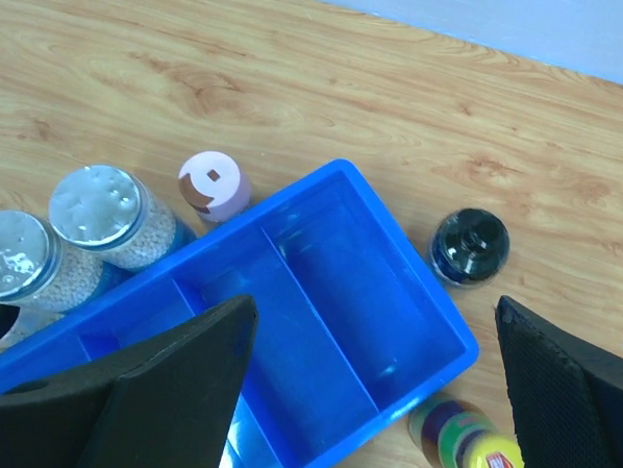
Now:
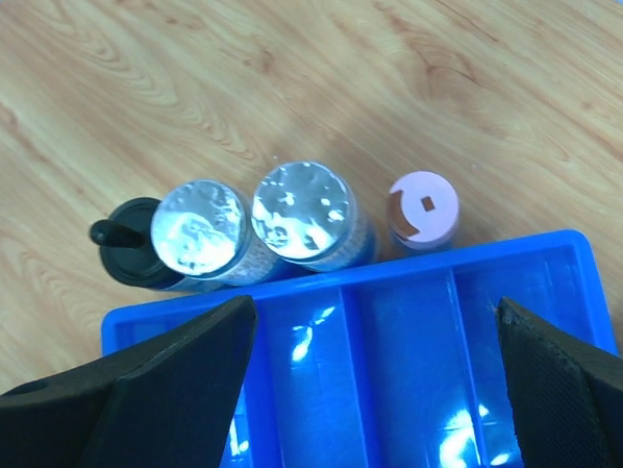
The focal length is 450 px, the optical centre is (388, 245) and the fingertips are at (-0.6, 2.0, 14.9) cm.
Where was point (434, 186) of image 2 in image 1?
[214, 160]
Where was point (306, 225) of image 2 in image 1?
[103, 217]
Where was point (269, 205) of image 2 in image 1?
[63, 211]
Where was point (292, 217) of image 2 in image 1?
[87, 214]
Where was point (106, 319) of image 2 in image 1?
out of view
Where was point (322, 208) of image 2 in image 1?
[113, 199]
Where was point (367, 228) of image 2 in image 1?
[171, 215]
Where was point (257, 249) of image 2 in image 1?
[71, 259]
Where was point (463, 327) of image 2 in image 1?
[299, 284]
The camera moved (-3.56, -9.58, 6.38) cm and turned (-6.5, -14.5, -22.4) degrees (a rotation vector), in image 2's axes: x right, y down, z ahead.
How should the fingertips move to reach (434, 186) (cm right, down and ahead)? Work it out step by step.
Match in image 1: (214, 160)
Lens distortion: small
Corrected for the turn = (214, 160) rotated by (6.5, 14.5, 22.4) degrees = (383, 75)
Shift in y = 75 - 186 = -111 px
Pixels from centre = 75 - 245 = -170 px
Depth = (focal length × move down - pixels from centre × move ahead) / shift = (450 × (-9.58) - (-170) × 6.38) / (-111) = (-4311 - (-1084.6)) / (-111) = -3226.4 / (-111) = 29.1 cm
Right of the camera = (x - centre x) × depth / focal length = (434 - 388) × 29.1 / 450 = 3.0 cm
Down from the camera = (y - centre y) × depth / focal length = (186 - 245) × 29.1 / 450 = -3.8 cm
From the fingertips = (right, down, depth) - fingertips = (3.0, -3.8, 29.1) - (-0.6, 2.0, 14.9) = (3.6, -5.8, 14.2) cm
Between the fingers? no
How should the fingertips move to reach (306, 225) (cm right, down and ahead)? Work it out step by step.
Match in image 1: (103, 217)
Lens distortion: small
Corrected for the turn = (103, 217) rotated by (6.5, 14.5, 22.4) degrees = (273, 95)
Shift in y = 95 - 225 = -130 px
Pixels from centre = 95 - 245 = -150 px
Depth = (focal length × move down - pixels from centre × move ahead) / shift = (450 × (-9.58) - (-150) × 6.38) / (-130) = (-4311 - (-957)) / (-130) = -3354 / (-130) = 25.8 cm
Right of the camera = (x - centre x) × depth / focal length = (306 - 388) × 25.8 / 450 = -4.7 cm
Down from the camera = (y - centre y) × depth / focal length = (225 - 245) × 25.8 / 450 = -1.1 cm
From the fingertips = (right, down, depth) - fingertips = (-4.7, -1.1, 25.8) - (-0.6, 2.0, 14.9) = (-4.1, -3.1, 10.9) cm
Between the fingers? no
